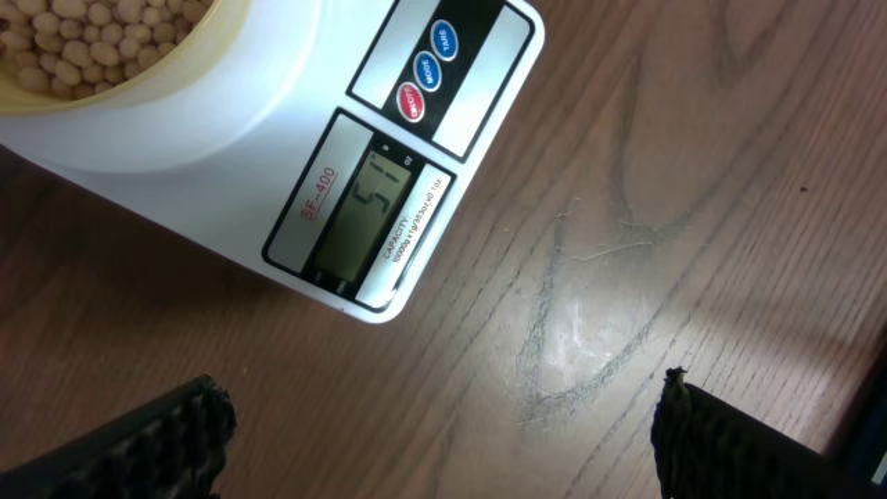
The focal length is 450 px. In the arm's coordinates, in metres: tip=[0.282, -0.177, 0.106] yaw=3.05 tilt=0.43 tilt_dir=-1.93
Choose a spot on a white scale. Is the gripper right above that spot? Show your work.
White scale: pixel (322, 201)
Spot straight below the gripper: (415, 311)
Offset right in the picture ≈ -0.039 m
Offset up in the picture ≈ 0.050 m
Picture right, in the arm's axes = (cos(yaw), sin(yaw)) = (cos(3.05), sin(3.05)) = (-0.996, 0.091)
Picture up, in the arm's axes = (-sin(yaw), cos(yaw)) = (-0.091, -0.996)
Move = offset right × picture right + offset up × picture up = -0.039 × (-0.996, 0.091) + 0.050 × (-0.091, -0.996) = (0.034, -0.053) m
Goal = tip + move = (0.282, -0.177) + (0.034, -0.053) = (0.316, -0.230) m
Distance to move = √(0.034² + (-0.053)²) = 0.063 m
Lined up (within 0.02 m)? 0.063 ≥ 0.02, so no
